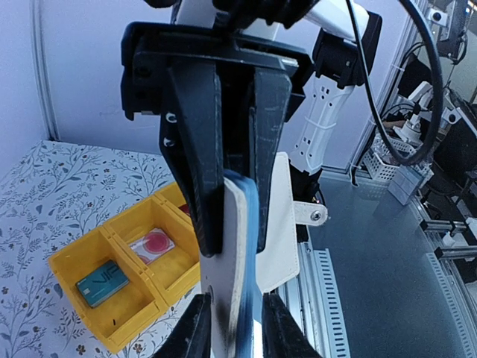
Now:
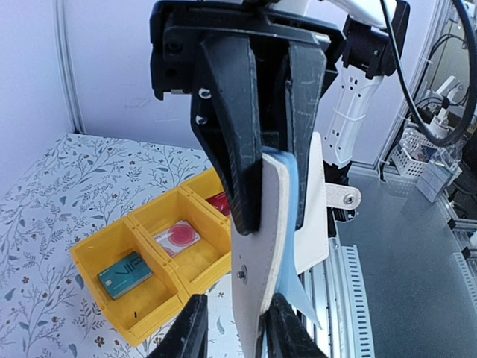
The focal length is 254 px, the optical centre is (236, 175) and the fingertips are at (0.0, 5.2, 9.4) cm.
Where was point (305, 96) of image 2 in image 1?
[269, 122]
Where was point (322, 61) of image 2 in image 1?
[287, 87]
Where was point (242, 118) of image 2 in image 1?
[205, 144]
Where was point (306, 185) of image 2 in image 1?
[268, 209]
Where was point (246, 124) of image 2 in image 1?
[209, 151]
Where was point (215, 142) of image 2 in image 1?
[180, 165]
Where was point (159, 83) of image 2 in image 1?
[130, 104]
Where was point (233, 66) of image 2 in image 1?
[198, 93]
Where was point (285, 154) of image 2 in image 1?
[247, 179]
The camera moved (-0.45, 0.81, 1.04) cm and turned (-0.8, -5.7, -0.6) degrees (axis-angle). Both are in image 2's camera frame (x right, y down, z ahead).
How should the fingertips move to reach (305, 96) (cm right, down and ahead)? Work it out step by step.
Same point in image 1: (269, 122)
Lens distortion: too large to triangulate
Estimated depth: about 9.7 cm
Right of the camera: about 2.8 cm
Down from the camera: about -3.2 cm
From the fingertips = (right, down, depth) - fingertips = (2.8, -3.2, 9.7) - (0.0, 5.2, 9.4) = (2.8, -8.4, 0.3) cm
Between the fingers? no
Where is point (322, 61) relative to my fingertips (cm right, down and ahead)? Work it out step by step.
Same point in image 1: (287, 87)
Lens distortion: too large to triangulate
Estimated depth: about 10.0 cm
Right of the camera: about 3.8 cm
Down from the camera: about -5.0 cm
From the fingertips = (right, down, depth) - fingertips = (3.8, -5.0, 10.0) - (0.0, 5.2, 9.4) = (3.8, -10.2, 0.6) cm
Between the fingers? no
